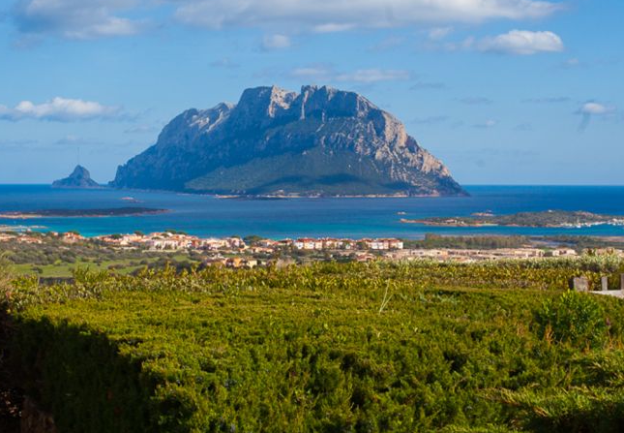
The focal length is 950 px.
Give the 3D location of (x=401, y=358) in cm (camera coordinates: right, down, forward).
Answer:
(51, 83, 559)

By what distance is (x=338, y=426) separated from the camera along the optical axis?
4911mm

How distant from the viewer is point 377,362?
5437mm

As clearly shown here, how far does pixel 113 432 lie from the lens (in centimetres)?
616

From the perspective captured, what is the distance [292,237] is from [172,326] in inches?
2164

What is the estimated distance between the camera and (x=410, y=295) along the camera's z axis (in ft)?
27.8

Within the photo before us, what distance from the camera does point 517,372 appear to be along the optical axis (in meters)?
5.77

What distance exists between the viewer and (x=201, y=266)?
12.7 metres

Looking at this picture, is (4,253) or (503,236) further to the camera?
(503,236)

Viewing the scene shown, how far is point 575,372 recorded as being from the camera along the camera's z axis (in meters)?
5.60

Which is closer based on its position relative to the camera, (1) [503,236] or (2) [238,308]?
(2) [238,308]

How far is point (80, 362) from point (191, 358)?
6.16 ft

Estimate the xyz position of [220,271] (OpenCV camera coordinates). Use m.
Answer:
(-1.07, 0.64, 10.98)

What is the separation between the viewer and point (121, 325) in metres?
6.60

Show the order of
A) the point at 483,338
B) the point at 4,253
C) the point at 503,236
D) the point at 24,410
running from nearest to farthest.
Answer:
1. the point at 483,338
2. the point at 24,410
3. the point at 4,253
4. the point at 503,236

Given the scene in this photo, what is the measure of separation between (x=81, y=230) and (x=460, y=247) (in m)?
51.3

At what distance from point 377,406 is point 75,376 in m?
2.91

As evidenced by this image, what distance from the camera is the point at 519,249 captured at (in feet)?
110

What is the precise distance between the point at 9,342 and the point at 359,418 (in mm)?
5610

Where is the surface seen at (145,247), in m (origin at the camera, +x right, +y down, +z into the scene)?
(-7.38, 1.38, 41.70)

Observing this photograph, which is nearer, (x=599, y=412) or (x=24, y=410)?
(x=599, y=412)

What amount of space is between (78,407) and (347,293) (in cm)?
299

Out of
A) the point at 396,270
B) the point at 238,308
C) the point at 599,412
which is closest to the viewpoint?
the point at 599,412
